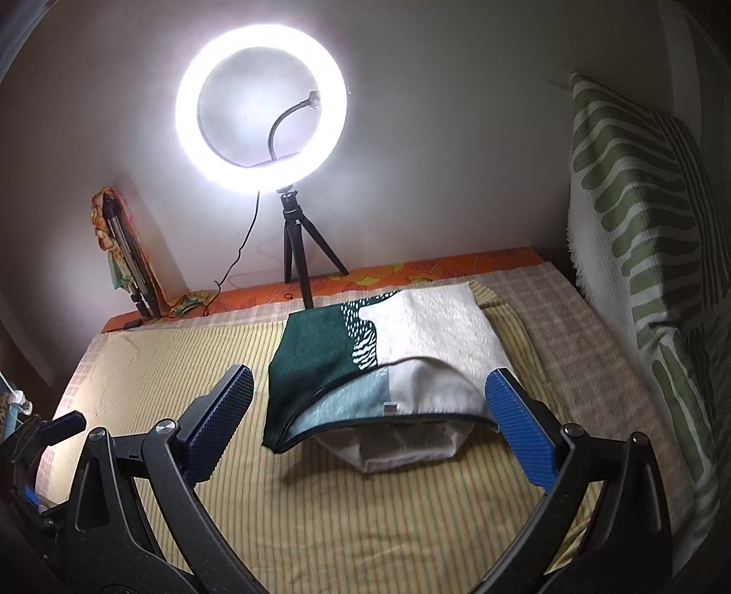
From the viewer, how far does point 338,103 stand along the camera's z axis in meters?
0.30

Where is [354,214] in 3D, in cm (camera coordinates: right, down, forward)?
(-1.9, -14.6, 50.5)

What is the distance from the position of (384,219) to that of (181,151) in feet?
1.36

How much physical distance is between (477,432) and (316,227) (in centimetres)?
43.3

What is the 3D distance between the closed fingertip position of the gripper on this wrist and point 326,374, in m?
0.20

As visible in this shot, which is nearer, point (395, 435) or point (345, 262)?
point (395, 435)

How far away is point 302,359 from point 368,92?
16.28 inches

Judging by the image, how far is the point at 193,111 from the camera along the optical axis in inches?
11.36

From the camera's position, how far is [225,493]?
240 mm

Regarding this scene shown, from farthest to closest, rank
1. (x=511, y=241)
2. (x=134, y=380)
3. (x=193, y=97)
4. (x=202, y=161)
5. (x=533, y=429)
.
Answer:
1. (x=511, y=241)
2. (x=134, y=380)
3. (x=202, y=161)
4. (x=193, y=97)
5. (x=533, y=429)

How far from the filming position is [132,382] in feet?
1.28

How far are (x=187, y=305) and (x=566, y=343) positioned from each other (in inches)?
29.56

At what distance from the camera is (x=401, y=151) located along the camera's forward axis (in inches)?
17.20

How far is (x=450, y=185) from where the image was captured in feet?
1.56

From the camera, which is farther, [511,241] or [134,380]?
[511,241]

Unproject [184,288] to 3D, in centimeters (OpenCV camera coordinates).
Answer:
(-43.4, -1.2, 57.7)

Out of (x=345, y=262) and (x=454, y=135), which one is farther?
(x=345, y=262)

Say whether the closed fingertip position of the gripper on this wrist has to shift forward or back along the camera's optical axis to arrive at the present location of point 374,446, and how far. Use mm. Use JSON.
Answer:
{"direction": "forward", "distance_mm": 137}

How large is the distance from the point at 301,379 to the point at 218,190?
0.38 m

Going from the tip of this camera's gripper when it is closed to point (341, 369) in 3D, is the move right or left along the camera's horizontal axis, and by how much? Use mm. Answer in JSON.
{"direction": "left", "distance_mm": 28}

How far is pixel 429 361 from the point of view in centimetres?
29.7

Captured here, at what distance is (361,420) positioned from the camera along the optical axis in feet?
0.86

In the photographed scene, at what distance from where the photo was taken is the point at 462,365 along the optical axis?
0.941ft

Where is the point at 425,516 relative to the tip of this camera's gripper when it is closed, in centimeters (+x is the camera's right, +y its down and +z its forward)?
(6.0, 18.6, 8.1)

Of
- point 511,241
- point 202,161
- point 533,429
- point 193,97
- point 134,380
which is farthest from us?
point 511,241

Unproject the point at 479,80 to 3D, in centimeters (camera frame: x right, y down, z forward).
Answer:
(19.7, -36.5, 34.9)

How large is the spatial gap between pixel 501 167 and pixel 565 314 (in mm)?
294
